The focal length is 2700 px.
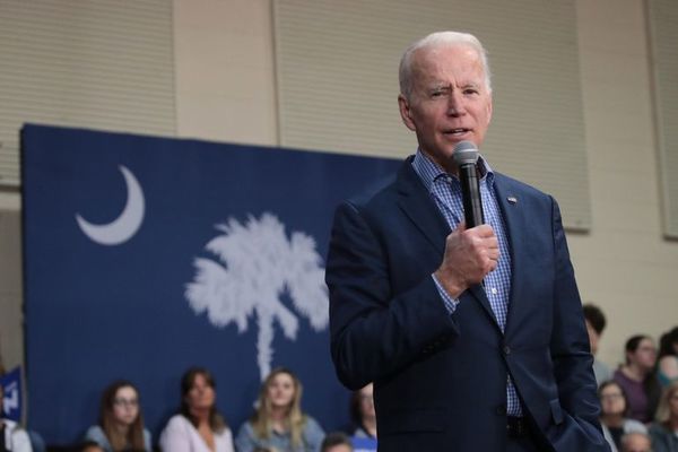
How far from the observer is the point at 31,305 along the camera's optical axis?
50.9 feet

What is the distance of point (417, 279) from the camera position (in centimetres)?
505

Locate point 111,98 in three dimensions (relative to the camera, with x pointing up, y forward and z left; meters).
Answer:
(0.86, 18.30, 1.54)

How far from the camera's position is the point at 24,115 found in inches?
688

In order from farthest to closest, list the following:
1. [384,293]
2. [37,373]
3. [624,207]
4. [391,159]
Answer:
[624,207] > [391,159] > [37,373] > [384,293]

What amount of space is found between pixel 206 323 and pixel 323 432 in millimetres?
999

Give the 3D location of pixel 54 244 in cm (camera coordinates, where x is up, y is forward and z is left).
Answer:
(-11, 1582, 166)

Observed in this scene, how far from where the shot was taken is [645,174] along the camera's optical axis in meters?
23.1

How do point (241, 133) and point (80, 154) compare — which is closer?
point (80, 154)

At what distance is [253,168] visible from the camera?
17.7 metres

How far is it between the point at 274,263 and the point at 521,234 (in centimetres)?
1234

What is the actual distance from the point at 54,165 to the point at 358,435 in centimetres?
243

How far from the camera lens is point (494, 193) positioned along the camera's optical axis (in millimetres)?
5410

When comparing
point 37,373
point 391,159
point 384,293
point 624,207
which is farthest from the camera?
point 624,207

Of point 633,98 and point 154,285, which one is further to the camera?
point 633,98

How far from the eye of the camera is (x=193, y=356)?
655 inches

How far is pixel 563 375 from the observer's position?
5316mm

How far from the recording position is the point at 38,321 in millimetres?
15484

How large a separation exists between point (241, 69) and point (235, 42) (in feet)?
0.66

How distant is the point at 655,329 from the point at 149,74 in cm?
575

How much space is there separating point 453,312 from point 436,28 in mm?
16552

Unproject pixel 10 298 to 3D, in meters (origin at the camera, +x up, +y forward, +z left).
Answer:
(-0.46, 17.00, 2.06)
